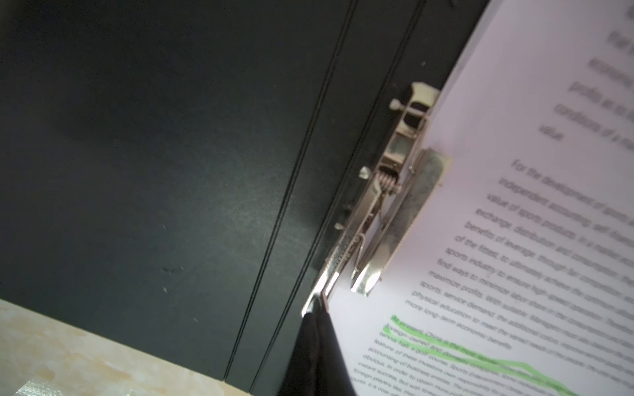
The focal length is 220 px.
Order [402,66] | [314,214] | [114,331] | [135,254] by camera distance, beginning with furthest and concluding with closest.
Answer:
1. [114,331]
2. [135,254]
3. [314,214]
4. [402,66]

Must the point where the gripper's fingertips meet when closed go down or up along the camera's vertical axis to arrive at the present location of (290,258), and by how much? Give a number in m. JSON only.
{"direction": "up", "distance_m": 0.023}

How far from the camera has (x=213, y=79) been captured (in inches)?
3.17

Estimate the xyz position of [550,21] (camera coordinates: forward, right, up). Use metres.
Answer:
(0.065, 0.069, 0.049)

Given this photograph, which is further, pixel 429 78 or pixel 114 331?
pixel 114 331

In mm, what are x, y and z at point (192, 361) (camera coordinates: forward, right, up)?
(149, -83, -103)

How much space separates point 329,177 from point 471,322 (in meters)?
0.10

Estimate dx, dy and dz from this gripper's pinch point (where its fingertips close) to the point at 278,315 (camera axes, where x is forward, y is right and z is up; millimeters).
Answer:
(29, -19, -11)

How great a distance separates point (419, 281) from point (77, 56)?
0.16 m

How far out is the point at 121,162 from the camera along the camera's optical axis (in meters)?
0.10

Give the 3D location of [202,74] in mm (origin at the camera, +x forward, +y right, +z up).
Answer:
(80, -41, 42)

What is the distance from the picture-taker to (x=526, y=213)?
0.09 m

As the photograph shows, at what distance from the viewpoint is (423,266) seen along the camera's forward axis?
0.10 metres

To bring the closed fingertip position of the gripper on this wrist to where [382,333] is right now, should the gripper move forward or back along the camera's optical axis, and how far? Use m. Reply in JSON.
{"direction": "forward", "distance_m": 0.025}

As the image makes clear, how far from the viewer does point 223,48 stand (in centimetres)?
7.6

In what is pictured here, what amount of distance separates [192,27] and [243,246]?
8.3 centimetres

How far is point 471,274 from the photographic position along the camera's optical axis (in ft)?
0.33

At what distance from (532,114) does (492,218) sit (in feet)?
0.12

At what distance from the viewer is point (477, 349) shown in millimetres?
118

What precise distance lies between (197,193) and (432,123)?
0.324 feet

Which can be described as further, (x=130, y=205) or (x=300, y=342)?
(x=130, y=205)

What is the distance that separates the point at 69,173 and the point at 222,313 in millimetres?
97

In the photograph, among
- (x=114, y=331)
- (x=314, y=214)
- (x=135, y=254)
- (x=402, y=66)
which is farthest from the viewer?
(x=114, y=331)

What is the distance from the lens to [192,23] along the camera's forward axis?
0.07m

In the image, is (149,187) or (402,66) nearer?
(402,66)

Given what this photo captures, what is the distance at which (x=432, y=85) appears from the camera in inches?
2.93

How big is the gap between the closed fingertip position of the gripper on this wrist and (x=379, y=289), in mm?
37
